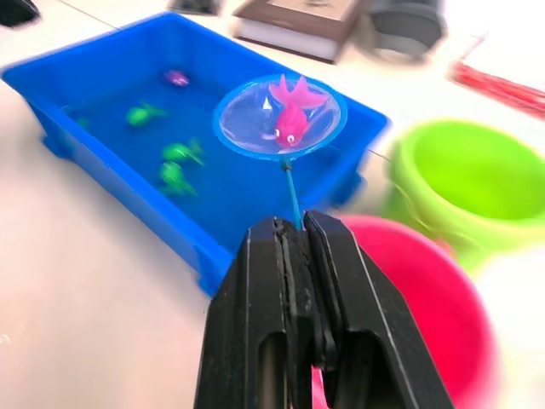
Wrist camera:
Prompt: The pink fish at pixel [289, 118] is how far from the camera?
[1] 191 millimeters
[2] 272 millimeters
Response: [1] 191 millimeters

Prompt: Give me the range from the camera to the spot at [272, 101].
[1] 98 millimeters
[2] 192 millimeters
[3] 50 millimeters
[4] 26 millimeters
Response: [2] 192 millimeters

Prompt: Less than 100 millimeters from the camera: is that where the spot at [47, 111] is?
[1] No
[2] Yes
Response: [1] No

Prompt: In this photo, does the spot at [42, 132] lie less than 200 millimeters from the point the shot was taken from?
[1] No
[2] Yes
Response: [1] No

